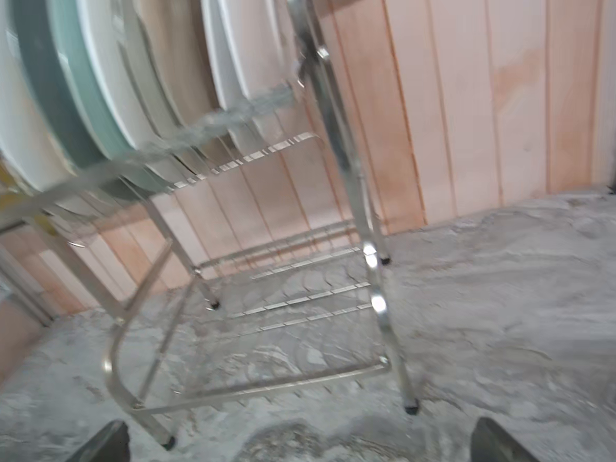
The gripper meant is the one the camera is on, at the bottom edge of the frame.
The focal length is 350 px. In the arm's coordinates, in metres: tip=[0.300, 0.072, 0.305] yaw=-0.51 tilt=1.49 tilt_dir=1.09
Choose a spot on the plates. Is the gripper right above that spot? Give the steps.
Plates: pixel (100, 68)
Going straight down, the gripper lands: below the image
Offset right in the image: about -0.100 m
Offset up in the image: about 0.200 m
Image right, in the arm's axes = (cos(yaw), sin(yaw)) = (cos(-0.51), sin(-0.51)) = (0.873, -0.488)
Image up, in the arm's axes = (-sin(yaw), cos(yaw)) = (0.488, 0.873)
Move = offset right * image right + offset up * image up = -0.100 * (0.873, -0.488) + 0.200 * (0.488, 0.873) = (0.010, 0.223) m
Target = tip + move = (0.300, 0.072) + (0.010, 0.223) = (0.310, 0.295) m
Length of the move = sqrt(0.010^2 + 0.223^2) = 0.223 m
Lined up (within 0.02 m)? 0.223 >= 0.02, so no
